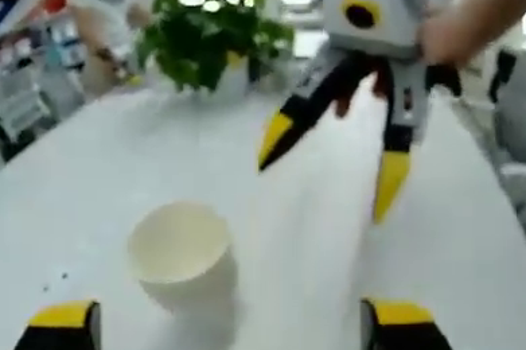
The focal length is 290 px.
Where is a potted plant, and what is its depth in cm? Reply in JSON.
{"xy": [191, 42], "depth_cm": 55.9}
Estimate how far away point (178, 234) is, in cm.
18.9
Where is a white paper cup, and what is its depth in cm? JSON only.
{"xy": [180, 247], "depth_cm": 18.0}
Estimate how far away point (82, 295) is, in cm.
29.5
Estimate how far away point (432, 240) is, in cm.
26.3
